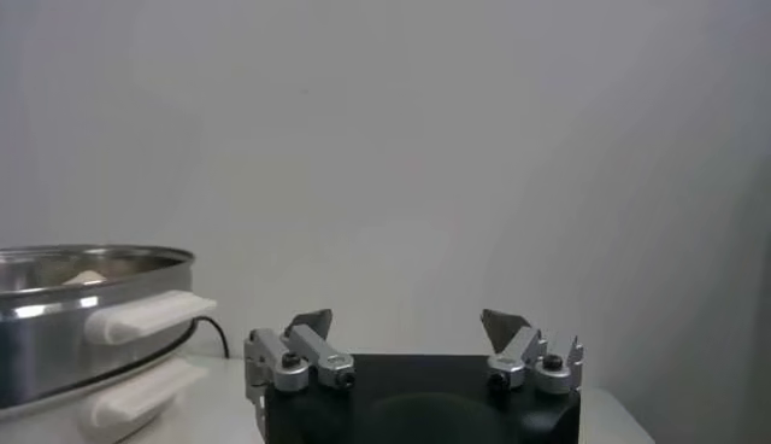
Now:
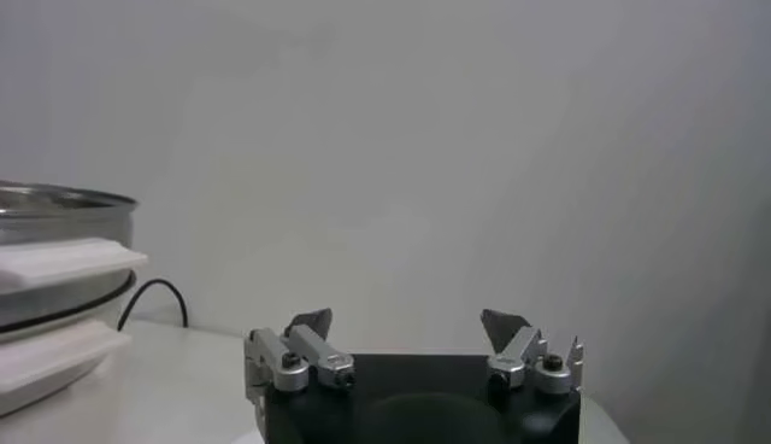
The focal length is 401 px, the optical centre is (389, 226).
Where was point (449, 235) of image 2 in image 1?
[459, 252]
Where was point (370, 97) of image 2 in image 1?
[376, 135]
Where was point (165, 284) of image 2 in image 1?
[207, 320]
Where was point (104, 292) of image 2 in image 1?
[178, 334]
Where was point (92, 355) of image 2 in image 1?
[181, 386]
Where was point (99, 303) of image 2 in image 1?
[177, 344]
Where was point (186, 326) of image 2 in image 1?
[227, 357]
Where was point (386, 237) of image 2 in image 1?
[402, 258]
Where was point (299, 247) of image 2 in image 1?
[324, 275]
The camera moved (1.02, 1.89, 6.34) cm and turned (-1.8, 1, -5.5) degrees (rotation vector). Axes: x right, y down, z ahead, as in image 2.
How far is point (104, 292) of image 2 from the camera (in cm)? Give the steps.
Same point in image 1: (178, 334)
Lens distortion: small
Corrected for the turn = (178, 334) rotated by (1.8, -1, 5.5) degrees = (162, 301)
Shift in x = 162 - 104 = 58 px
Pixels from centre = 162 - 389 = -227 px
Depth = (focal length · move right - pixels from centre · move ahead) / shift = (401 · 1.02 - (-227) · 6.34) / 58 = (409.02 - (-1439.18)) / 58 = 1848.2 / 58 = 31.9 cm
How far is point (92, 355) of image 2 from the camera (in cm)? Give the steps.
Same point in image 1: (181, 386)
Lens distortion: small
Corrected for the turn = (181, 386) rotated by (1.8, -1, 5.5) degrees = (161, 352)
Shift in x = 161 - 92 = 69 px
Pixels from centre = 161 - 389 = -228 px
Depth = (focal length · move right - pixels from centre · move ahead) / shift = (401 · 1.02 - (-228) · 6.34) / 69 = (409.02 - (-1445.52)) / 69 = 1854.54 / 69 = 26.9 cm
